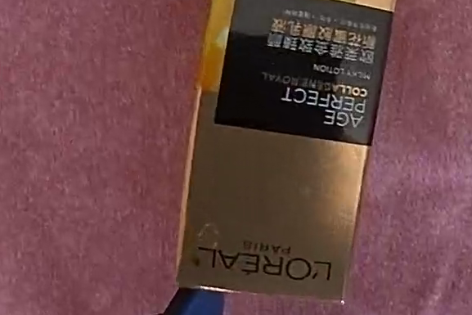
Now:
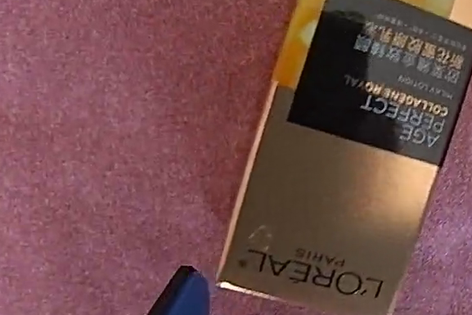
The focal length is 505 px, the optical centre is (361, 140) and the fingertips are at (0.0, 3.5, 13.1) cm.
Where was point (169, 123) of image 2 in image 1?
[114, 53]
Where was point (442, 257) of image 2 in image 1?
[378, 195]
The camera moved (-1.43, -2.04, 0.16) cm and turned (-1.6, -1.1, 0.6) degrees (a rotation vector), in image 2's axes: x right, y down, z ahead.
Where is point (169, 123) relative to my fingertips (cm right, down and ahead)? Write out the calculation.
Match in image 1: (114, 53)
Lens distortion: too large to triangulate
Depth by eye ≈ 11.1 cm
Right of the camera ≈ -4.4 cm
Down from the camera ≈ -0.4 cm
Offset = (right, down, depth) − fingertips = (-4.4, -0.4, 11.1) − (0.0, 3.5, 13.1) = (-4.4, -3.9, -2.0) cm
Between the fingers? no
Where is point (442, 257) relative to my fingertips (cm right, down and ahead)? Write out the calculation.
Match in image 1: (378, 195)
Lens distortion: small
Corrected for the turn = (378, 195) rotated by (1.6, 1.1, -0.6) degrees = (388, 181)
Disparity in y = 181 − 257 = -76 px
Pixels from centre = 181 − 140 = 41 px
Depth = (focal length × move down − pixels from centre × move ahead) ÷ disparity = (505 × (-2.04) − 41 × 0.16) ÷ (-76) = (-1030.2 − 6.56) ÷ (-76) = -1036.76 ÷ (-76) = 13.6 cm
Right of the camera ≈ 2.3 cm
Down from the camera ≈ 3.3 cm
Offset = (right, down, depth) − fingertips = (2.3, 3.3, 13.6) − (0.0, 3.5, 13.1) = (2.3, -0.2, 0.5) cm
Between the fingers? maybe
